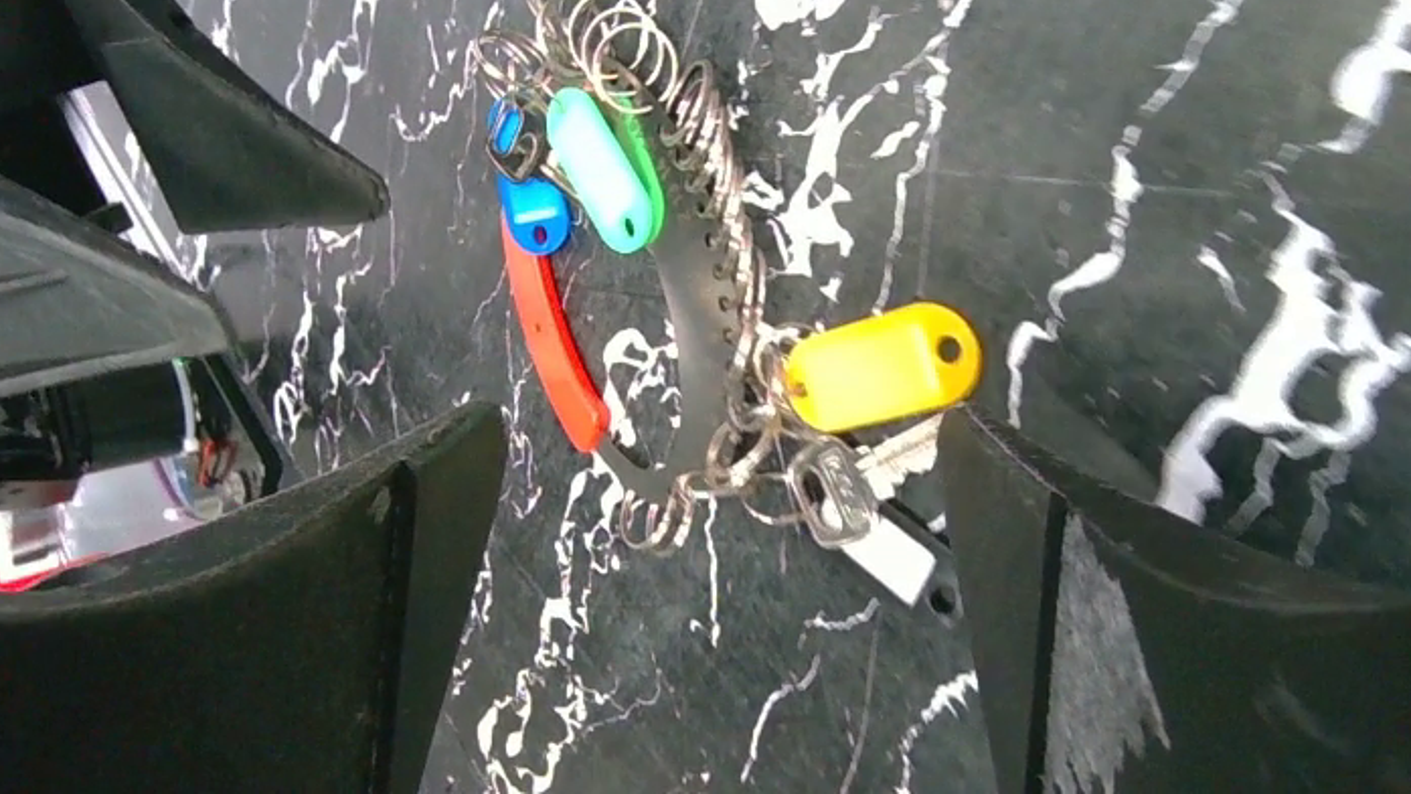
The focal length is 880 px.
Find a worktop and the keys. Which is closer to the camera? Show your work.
Worktop: pixel (1221, 88), depth: about 14.5 cm
Keys: pixel (881, 365), depth: about 18.9 cm
Comparison: 14.5 < 18.9
Answer: worktop
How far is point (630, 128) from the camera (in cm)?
22.9
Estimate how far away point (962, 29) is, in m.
0.174
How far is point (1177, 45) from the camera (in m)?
0.149
